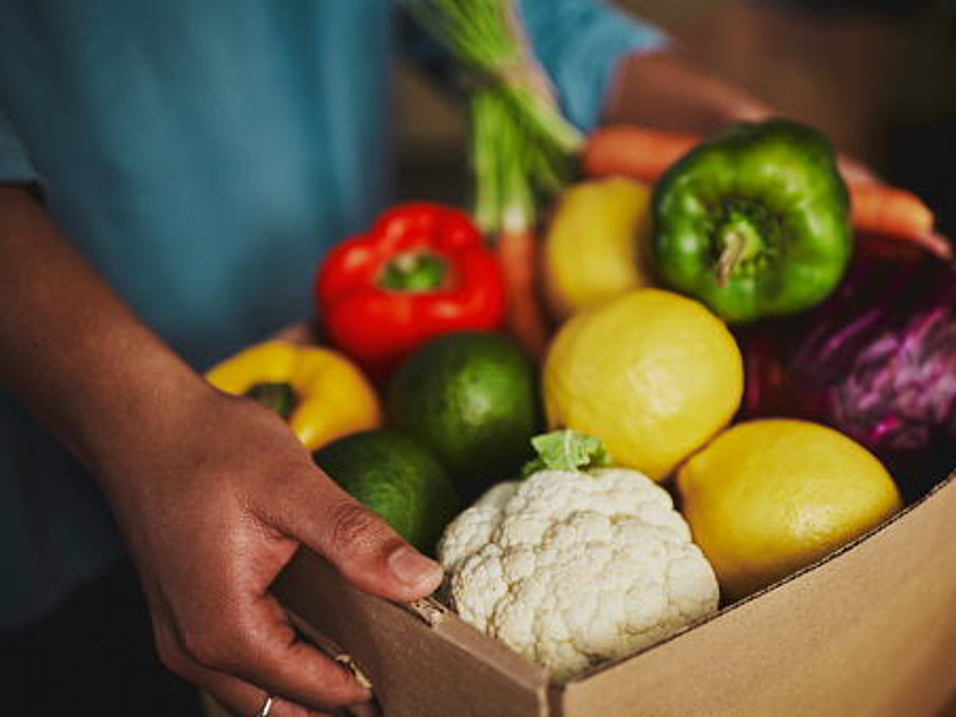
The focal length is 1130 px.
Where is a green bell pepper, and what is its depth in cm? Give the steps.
Pixel: (754, 221)
Opposite edges: (665, 284), (836, 163)
Size in the image = √((836 − 665)² + (284 − 163)²) = 209 px
Actual size ≈ 8.4 cm
Depth = focal length × actual size ÷ size in the image = 1130 × 8.4 ÷ 209 = 45.4 cm
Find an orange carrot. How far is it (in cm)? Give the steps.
Pixel: (671, 146)
Opposite edges: (586, 138), (946, 240)
Size in the image = √((946 − 586)² + (240 − 138)²) = 374 px
Actual size ≈ 19.0 cm
Depth = focal length × actual size ÷ size in the image = 1130 × 19.0 ÷ 374 = 57.4 cm
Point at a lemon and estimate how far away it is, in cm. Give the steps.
Pixel: (781, 500)
Opposite edges: (688, 521), (889, 474)
Size in the image = √((889 − 688)² + (521 − 474)²) = 206 px
Actual size ≈ 7.2 cm
Depth = focal length × actual size ÷ size in the image = 1130 × 7.2 ÷ 206 = 39.5 cm
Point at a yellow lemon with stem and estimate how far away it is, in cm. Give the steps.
Pixel: (644, 377)
Opposite edges: (542, 373), (743, 381)
Size in the image = √((743 − 542)² + (381 − 373)²) = 201 px
Actual size ≈ 7.5 cm
Depth = focal length × actual size ÷ size in the image = 1130 × 7.5 ÷ 201 = 42.2 cm
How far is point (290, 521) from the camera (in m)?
0.362
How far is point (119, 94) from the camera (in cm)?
57.1
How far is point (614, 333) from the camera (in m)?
0.429
